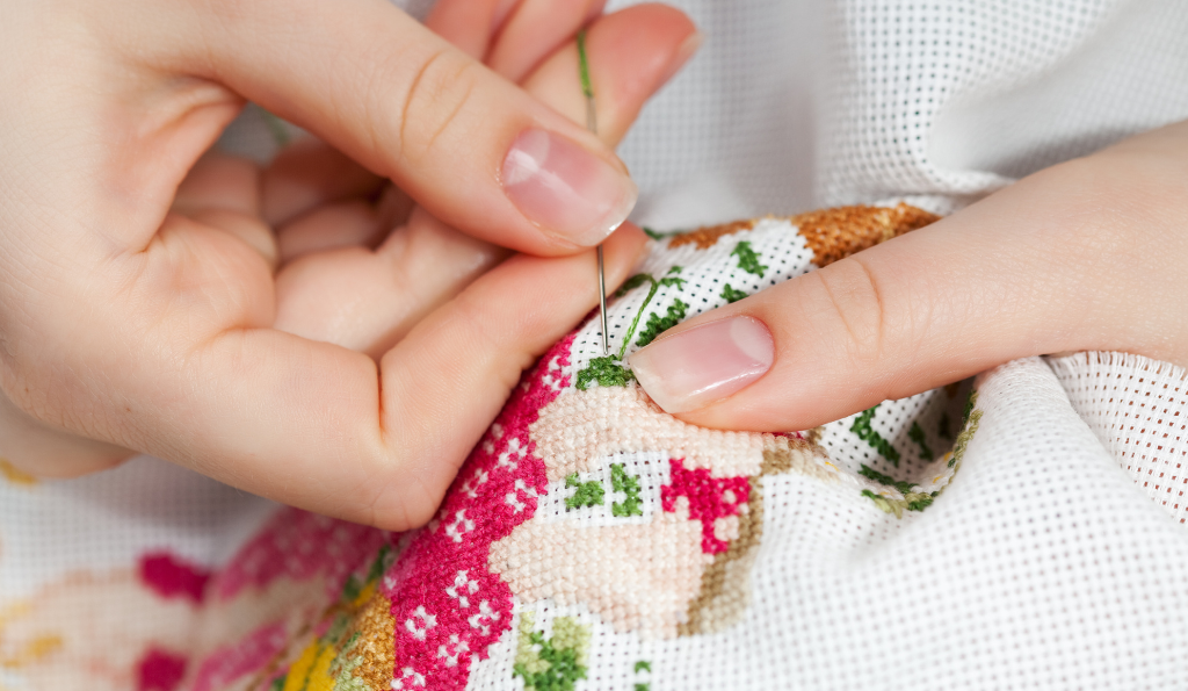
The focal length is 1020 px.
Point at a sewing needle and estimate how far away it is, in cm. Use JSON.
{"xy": [592, 129], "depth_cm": 11.6}
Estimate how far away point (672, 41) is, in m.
0.113
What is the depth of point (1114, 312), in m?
0.094
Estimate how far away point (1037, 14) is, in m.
0.108
